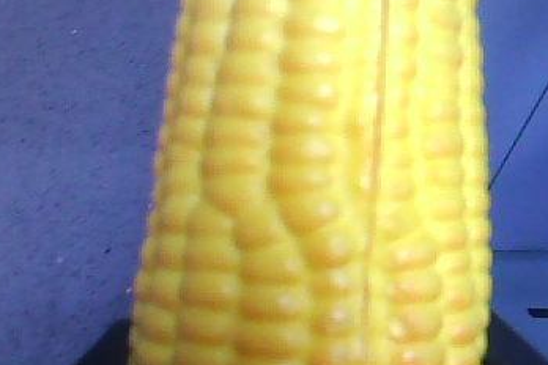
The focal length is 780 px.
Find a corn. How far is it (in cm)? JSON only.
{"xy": [315, 287], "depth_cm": 8.3}
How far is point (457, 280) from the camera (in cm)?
9.2
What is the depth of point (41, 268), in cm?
53.2
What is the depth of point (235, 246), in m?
0.085
